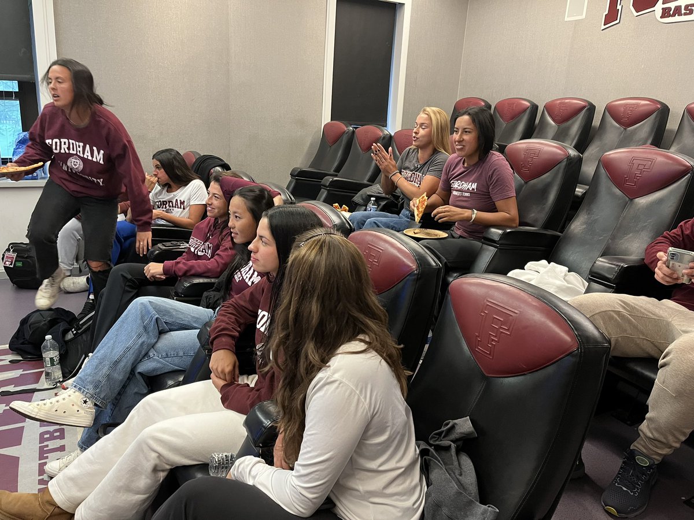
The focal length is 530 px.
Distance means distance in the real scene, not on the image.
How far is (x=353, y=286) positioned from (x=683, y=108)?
143 inches

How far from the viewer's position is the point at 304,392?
3.32 ft

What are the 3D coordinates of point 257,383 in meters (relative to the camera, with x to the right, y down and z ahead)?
(-0.23, 0.32, 1.36)

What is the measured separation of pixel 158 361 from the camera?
176cm

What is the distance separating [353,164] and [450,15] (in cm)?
201

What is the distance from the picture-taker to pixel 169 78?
4.34 m

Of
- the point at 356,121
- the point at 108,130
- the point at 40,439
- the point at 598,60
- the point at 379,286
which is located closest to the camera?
the point at 379,286

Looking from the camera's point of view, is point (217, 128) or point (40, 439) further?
point (217, 128)

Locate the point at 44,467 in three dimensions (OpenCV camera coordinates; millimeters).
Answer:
(-1020, 700, 1771)

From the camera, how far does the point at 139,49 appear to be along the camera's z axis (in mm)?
4168

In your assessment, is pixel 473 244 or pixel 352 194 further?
pixel 352 194

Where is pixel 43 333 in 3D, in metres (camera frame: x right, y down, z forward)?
(-1.47, 0.36, 2.55)

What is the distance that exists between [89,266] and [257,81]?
2.66 m

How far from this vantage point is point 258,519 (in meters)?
0.97

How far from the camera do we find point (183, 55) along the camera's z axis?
434cm

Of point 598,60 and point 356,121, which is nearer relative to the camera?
point 598,60

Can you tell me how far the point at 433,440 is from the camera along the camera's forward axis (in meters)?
1.09

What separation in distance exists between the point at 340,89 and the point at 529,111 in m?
1.94

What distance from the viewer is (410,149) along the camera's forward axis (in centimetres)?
334

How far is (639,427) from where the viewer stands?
1577 millimetres

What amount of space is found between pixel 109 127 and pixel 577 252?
7.41 ft

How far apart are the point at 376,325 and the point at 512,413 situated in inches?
12.2

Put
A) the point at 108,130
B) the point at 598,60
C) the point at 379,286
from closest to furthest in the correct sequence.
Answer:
the point at 379,286 → the point at 108,130 → the point at 598,60
